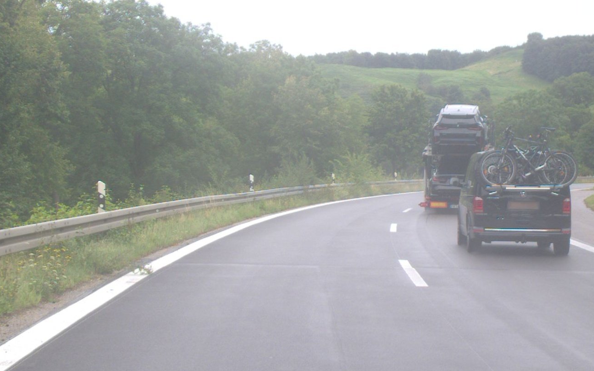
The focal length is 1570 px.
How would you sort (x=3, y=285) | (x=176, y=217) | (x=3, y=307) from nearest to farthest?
(x=3, y=307), (x=3, y=285), (x=176, y=217)

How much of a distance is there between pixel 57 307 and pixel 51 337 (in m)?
2.88

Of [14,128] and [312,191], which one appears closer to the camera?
[14,128]

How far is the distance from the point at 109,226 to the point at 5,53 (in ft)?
18.8

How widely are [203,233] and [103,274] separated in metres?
12.2

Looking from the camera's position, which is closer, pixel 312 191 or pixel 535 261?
pixel 535 261

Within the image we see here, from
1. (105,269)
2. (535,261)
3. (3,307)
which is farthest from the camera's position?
(535,261)

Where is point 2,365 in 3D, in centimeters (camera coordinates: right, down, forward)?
(-225, 137, 1201)

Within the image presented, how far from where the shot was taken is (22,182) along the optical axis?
46944mm

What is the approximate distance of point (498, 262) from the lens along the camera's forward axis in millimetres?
26887

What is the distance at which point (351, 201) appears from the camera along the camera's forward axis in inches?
2788

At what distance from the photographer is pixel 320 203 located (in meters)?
63.4

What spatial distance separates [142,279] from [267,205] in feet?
98.2

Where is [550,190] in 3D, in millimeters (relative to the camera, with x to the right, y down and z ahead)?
(4354, 78, 26958)

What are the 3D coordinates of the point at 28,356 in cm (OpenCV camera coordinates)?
(-216, 137, 1263)

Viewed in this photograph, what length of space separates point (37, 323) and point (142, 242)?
11.0 m

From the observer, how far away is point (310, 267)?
2443cm

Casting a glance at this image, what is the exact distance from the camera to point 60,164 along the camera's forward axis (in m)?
64.1

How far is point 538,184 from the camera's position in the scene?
90.0ft

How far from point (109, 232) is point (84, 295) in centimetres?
637

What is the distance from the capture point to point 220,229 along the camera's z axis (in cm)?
3665

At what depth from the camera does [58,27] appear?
67.5 metres

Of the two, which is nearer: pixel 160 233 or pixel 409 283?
pixel 409 283
